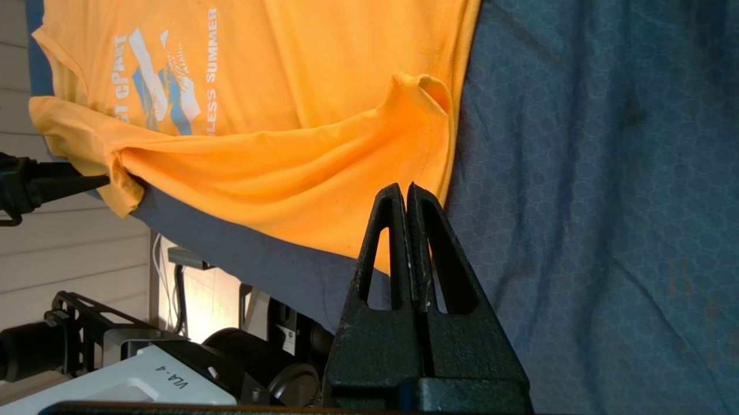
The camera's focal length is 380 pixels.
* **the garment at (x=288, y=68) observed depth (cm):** 26
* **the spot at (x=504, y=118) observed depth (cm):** 19
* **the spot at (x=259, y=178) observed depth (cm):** 29
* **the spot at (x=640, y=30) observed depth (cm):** 16
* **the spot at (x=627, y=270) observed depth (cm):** 18
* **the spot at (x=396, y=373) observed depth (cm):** 7
